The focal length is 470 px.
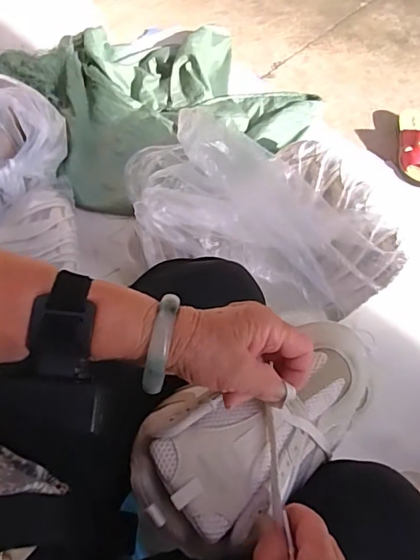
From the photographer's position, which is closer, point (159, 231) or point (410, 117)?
point (159, 231)

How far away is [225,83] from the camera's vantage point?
4.090 ft

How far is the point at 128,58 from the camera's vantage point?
1.243 meters

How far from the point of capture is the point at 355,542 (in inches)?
15.37

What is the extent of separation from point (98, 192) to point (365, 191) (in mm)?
559

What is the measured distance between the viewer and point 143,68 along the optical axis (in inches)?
48.43

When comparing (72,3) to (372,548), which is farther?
(72,3)

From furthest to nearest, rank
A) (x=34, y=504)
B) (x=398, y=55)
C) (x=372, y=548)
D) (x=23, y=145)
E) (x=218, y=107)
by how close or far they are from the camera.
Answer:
(x=398, y=55)
(x=218, y=107)
(x=23, y=145)
(x=372, y=548)
(x=34, y=504)

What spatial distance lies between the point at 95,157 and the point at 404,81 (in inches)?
33.51

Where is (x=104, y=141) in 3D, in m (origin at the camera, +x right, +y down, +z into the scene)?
(-0.246, -0.326, 1.097)

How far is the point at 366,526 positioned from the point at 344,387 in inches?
4.49

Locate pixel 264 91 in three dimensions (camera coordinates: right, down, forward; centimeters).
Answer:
(14.4, -49.7, 120.6)

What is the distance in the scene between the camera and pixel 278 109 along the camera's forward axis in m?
1.129

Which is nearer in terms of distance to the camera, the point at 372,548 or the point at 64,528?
the point at 64,528

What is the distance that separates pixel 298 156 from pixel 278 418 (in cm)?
66.4

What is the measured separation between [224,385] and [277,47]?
1.276 metres

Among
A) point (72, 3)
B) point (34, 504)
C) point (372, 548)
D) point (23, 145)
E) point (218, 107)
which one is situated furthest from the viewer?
point (72, 3)

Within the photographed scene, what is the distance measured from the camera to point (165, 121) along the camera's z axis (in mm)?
1124

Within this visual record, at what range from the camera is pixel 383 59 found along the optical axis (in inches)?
51.02

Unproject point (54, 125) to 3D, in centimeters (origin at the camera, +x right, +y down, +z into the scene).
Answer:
(-31.7, -31.9, 96.0)

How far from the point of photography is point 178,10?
1.416 metres

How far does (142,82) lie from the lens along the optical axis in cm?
119.2

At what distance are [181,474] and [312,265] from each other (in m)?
0.525
